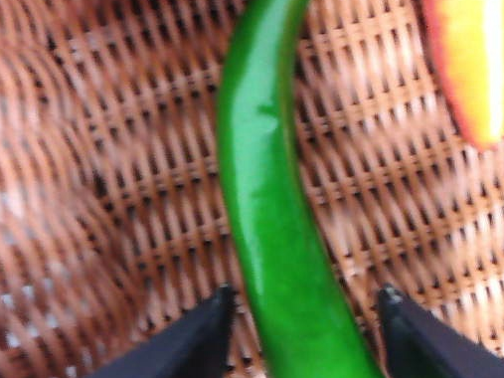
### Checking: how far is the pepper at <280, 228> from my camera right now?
11.5 cm.

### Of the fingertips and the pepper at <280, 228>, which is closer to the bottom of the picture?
The fingertips.

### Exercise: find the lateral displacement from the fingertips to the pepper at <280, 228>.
Left 0.8 cm.

